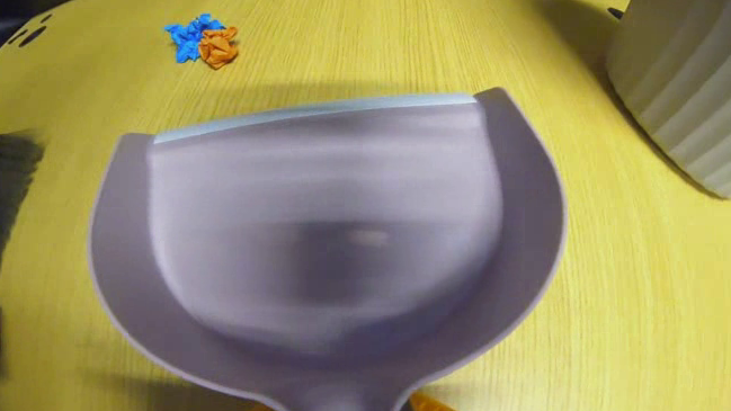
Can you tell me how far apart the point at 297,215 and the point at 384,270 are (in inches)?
1.96

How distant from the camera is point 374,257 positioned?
0.524 feet

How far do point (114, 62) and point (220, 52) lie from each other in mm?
127

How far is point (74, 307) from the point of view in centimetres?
15.3

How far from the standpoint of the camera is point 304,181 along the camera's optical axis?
0.172m

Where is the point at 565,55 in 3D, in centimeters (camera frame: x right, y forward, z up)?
(16.7, 24.4, 14.6)

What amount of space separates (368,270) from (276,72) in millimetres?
165

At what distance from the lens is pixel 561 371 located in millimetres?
138

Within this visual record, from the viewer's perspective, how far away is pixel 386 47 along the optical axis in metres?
0.238

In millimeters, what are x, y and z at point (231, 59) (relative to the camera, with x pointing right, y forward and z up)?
(-95, 230, 124)

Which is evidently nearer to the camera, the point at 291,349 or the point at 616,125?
the point at 291,349

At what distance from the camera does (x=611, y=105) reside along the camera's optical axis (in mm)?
220

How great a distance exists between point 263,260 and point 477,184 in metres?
0.111

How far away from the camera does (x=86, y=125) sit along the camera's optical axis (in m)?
0.212

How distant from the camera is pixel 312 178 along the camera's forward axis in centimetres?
17.2
